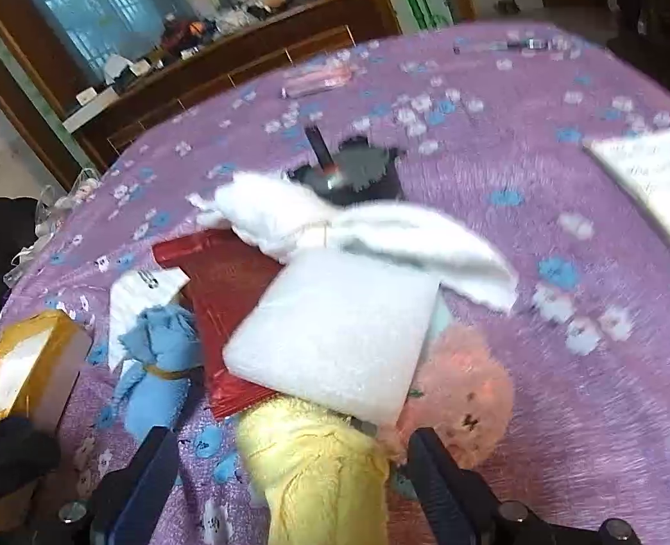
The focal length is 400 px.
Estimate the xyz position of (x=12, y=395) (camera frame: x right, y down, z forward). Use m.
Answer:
(-0.326, 0.114, 0.288)

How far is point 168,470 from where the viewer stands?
9.8 centimetres

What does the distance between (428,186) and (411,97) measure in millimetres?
191

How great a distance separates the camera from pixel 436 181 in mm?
280

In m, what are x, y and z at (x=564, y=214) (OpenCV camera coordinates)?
(0.143, -0.040, 0.216)

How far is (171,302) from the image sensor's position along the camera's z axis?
197mm

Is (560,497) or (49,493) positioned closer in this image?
(560,497)

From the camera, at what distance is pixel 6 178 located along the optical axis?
130.7cm

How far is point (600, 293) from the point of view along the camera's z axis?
0.560 ft

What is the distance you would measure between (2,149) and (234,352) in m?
1.976

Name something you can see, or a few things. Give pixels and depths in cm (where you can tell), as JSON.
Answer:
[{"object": "yellow cloth", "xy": [330, 510], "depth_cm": 10.6}, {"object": "blue cloth", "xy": [163, 362], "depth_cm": 18.4}, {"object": "yellow-rimmed white tray", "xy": [41, 342]}, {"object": "red packet", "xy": [233, 291], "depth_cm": 19.3}, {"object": "white towel", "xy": [362, 226], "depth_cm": 19.3}]

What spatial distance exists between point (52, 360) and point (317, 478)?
0.834 feet

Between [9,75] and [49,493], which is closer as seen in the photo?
[49,493]

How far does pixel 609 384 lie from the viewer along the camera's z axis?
5.42 inches

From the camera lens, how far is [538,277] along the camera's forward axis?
0.628 ft

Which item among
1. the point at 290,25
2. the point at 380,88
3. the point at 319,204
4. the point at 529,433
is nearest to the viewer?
the point at 529,433

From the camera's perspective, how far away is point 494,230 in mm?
226

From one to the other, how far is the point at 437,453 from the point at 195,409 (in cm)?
15.4
